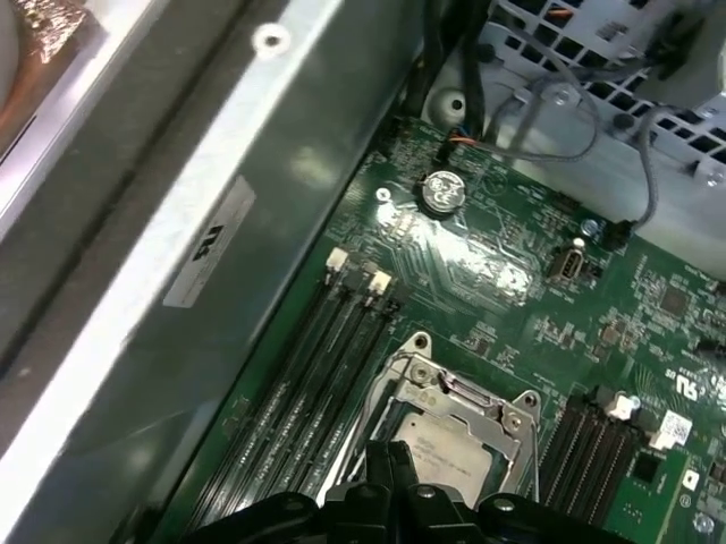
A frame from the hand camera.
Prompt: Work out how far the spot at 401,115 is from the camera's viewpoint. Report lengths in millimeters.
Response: about 217 millimeters

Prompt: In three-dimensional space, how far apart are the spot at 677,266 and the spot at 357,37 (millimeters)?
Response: about 192 millimeters

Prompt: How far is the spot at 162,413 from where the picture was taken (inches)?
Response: about 5.0 inches

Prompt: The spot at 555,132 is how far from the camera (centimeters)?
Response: about 23.6 centimeters

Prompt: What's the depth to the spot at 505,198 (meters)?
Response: about 0.215 meters

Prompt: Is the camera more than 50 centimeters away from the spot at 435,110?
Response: no

